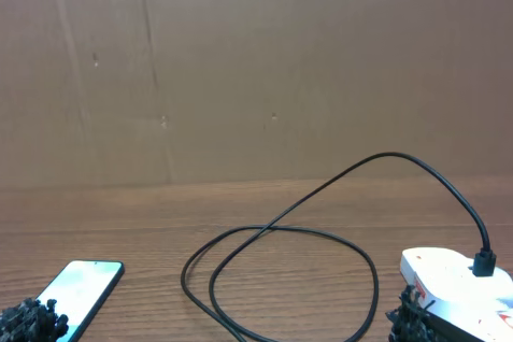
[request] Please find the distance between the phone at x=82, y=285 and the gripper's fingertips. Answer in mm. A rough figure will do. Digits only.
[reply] 348
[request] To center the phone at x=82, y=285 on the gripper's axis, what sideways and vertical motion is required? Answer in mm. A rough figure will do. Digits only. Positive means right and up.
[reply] (-164, -189)
